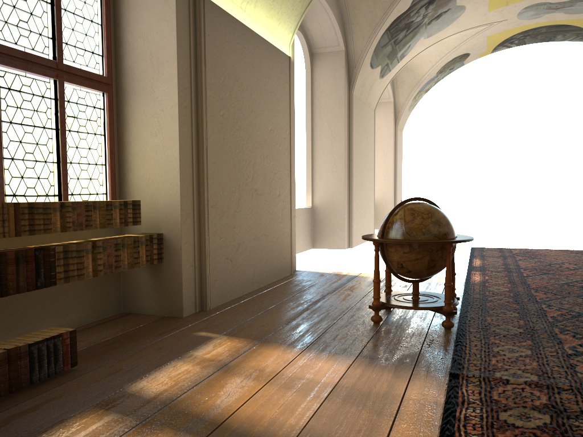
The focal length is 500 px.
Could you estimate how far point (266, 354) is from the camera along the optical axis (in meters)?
4.70

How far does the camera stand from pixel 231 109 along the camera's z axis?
7063 mm

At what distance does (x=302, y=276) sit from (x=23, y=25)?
5.82 metres

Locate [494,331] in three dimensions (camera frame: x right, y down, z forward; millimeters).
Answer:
(2145, 1088, 5335)

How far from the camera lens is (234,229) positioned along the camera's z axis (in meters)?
7.22

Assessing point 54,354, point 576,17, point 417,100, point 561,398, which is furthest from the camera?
point 417,100

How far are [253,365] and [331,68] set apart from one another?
34.5 feet

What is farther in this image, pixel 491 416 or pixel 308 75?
pixel 308 75

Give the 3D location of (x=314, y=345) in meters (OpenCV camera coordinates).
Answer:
(0.23, 1.15, 4.99)

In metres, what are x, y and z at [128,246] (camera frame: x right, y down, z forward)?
(-1.80, 0.20, 5.58)

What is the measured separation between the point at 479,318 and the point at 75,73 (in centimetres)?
535

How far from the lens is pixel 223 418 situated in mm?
3366

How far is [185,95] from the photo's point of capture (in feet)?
20.1

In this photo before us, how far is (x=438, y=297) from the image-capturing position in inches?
239

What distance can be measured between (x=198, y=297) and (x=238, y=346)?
1.69 meters

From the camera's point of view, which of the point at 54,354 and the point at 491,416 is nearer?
the point at 491,416

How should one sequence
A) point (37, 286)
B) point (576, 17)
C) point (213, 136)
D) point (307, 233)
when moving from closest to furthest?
point (37, 286)
point (213, 136)
point (307, 233)
point (576, 17)

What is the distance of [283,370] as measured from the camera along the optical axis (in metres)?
4.28

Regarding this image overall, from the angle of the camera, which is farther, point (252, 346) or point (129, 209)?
point (129, 209)

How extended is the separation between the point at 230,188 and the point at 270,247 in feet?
5.67

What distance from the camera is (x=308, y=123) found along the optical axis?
13.6 metres

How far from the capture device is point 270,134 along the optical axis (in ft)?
27.5

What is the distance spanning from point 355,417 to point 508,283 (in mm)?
5675
